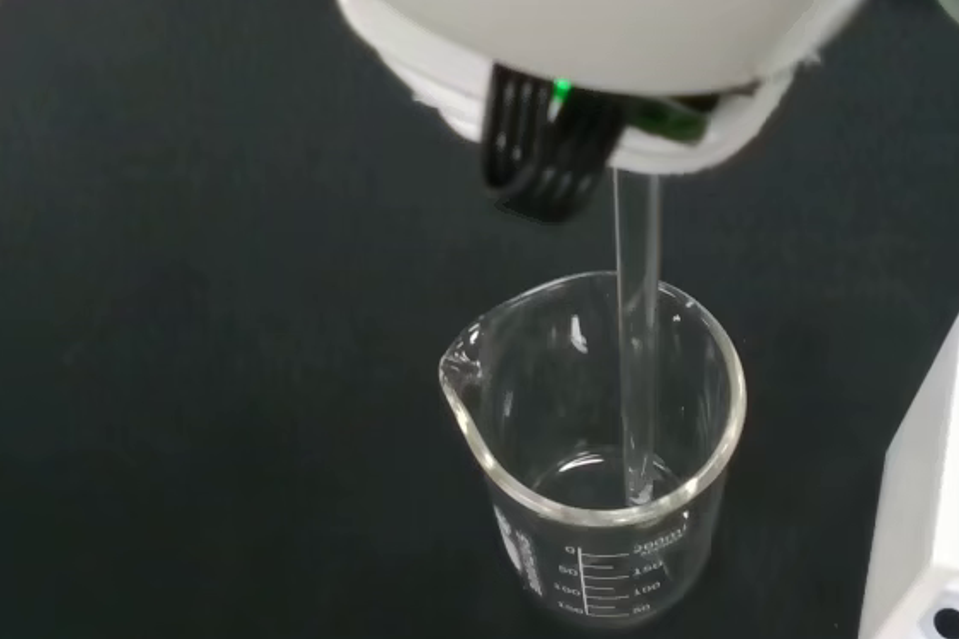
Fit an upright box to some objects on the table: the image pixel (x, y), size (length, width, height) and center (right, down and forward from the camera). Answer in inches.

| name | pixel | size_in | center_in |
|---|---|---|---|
| clear glass beaker | [532, 386] | [2.7, 2.6, 3.9] | [1.3, 1.7, 11.3] |

